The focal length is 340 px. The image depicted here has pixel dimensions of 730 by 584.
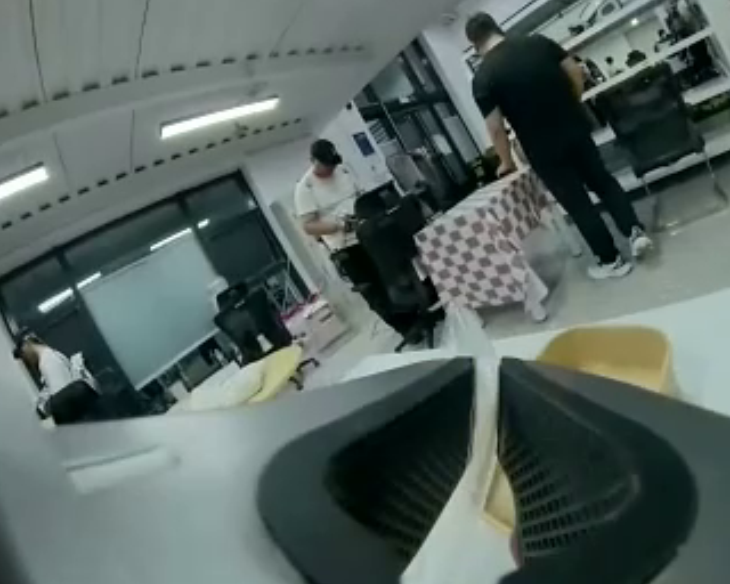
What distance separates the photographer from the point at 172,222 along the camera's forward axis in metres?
4.830

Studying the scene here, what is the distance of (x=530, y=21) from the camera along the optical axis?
2.108 m

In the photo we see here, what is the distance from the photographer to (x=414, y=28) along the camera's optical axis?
3.332 meters

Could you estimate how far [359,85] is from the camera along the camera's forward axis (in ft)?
14.241

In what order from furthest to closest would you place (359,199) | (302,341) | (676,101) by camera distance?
(302,341), (359,199), (676,101)

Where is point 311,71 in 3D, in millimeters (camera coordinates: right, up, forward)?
(-767, 2431, 3588)

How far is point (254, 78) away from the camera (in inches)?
123.55

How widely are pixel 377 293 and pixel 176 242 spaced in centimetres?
358.4

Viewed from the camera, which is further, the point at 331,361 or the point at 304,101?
the point at 304,101

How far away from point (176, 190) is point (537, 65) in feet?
15.759

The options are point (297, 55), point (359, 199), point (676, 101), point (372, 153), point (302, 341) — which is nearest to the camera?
point (676, 101)

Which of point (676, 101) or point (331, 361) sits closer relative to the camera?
point (676, 101)

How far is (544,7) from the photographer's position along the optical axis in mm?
1892

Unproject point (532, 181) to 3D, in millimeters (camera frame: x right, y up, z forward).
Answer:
(1054, 691, 1952)

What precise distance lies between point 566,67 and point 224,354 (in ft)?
16.748

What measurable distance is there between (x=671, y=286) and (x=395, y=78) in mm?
5810

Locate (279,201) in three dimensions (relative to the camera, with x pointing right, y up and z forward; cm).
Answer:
(-122.6, 119.9, 491.6)

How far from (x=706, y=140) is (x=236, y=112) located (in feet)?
14.513

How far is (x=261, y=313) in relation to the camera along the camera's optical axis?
3.561m

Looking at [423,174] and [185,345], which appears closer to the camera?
[185,345]

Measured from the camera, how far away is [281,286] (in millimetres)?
5376

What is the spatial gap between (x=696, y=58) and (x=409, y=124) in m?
4.852

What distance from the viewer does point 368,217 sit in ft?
7.262
